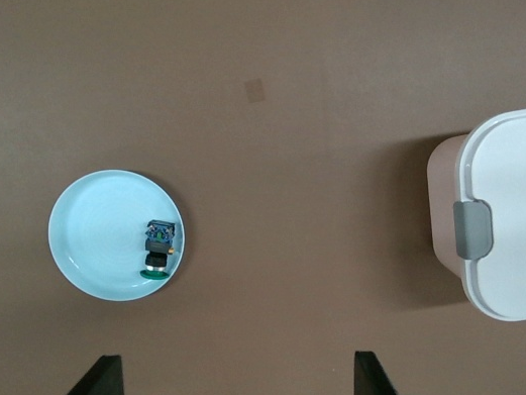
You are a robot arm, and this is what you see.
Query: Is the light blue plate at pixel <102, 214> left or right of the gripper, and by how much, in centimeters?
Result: left 22.1 cm
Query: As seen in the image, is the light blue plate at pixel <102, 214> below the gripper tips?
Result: no
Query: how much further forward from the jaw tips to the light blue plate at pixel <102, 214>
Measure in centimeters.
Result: about 38.9 cm
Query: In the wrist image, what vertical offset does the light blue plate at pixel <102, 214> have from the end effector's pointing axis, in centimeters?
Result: up 2.4 cm
